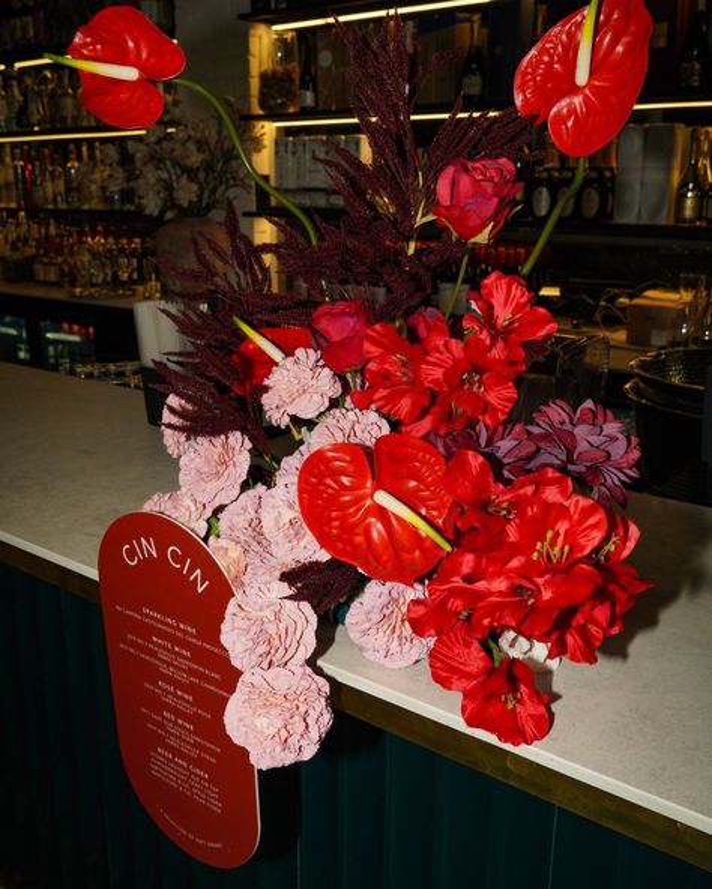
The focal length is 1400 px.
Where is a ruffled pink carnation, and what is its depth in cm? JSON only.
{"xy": [280, 715], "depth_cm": 118.5}
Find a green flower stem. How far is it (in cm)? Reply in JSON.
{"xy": [245, 156], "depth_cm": 125.0}
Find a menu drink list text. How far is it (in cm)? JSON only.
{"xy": [174, 687], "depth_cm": 137.2}
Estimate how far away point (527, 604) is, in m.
1.055
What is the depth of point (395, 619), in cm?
122.2
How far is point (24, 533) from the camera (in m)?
1.581
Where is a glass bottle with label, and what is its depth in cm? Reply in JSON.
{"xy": [473, 66], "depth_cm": 352.0}
